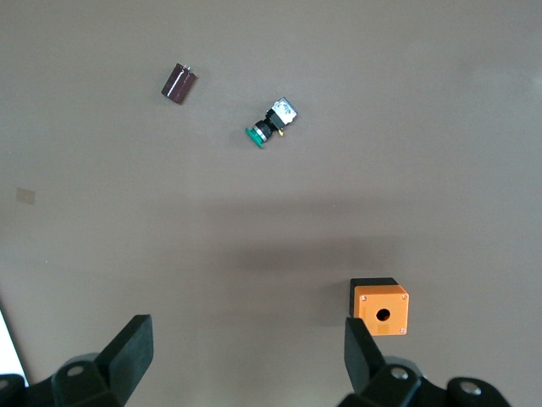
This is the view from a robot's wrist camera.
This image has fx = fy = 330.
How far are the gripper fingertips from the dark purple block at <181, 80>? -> 42.0cm
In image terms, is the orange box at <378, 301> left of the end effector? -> no
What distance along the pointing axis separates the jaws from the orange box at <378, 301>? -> 33.1cm
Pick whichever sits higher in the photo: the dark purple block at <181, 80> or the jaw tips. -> the dark purple block at <181, 80>
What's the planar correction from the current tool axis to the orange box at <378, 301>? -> right by 17.9cm and down by 13.0cm
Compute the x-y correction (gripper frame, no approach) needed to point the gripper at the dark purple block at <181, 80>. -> left by 12.1cm and up by 20.5cm
